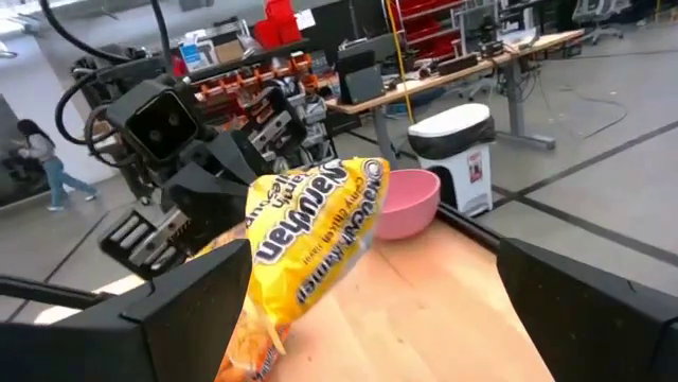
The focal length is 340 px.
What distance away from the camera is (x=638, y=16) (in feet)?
16.49

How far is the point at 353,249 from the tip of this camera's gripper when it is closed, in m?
0.07

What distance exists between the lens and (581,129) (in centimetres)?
268.5

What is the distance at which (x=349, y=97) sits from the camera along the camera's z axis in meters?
2.14

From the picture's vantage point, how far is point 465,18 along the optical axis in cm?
339.0

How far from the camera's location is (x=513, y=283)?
99 mm

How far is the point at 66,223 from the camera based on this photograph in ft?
13.53

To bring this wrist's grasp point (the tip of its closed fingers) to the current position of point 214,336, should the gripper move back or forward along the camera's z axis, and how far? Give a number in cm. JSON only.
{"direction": "back", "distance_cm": 2.6}

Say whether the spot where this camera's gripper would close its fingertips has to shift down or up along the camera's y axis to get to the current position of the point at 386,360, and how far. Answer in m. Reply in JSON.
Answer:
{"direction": "down", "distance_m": 0.151}

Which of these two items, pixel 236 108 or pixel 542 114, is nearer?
pixel 236 108

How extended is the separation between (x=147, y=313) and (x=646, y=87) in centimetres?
422.0

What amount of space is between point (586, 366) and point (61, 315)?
0.77 metres

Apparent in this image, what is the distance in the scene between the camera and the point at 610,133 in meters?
2.50

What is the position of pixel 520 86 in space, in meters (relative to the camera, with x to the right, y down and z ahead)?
(1.387, -0.816, 2.630)

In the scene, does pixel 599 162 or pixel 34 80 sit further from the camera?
pixel 34 80

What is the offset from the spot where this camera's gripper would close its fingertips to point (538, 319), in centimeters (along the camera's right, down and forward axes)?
(4.1, 1.4, -2.1)

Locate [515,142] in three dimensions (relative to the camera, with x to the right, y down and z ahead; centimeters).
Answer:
(144.6, -41.2, 283.0)

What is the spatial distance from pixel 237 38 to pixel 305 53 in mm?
402

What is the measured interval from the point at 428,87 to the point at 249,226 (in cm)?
220.4

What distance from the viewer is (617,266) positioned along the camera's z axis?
55.89 inches

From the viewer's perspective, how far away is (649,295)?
6.7cm

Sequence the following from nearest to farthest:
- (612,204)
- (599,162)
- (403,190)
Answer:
(403,190)
(612,204)
(599,162)

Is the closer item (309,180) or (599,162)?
(309,180)

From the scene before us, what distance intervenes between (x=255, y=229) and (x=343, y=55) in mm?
2041

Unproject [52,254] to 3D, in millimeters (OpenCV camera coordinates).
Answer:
(-2784, 593, 3286)

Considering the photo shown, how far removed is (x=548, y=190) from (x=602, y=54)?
373.5cm

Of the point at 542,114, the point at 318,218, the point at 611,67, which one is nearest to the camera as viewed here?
the point at 318,218
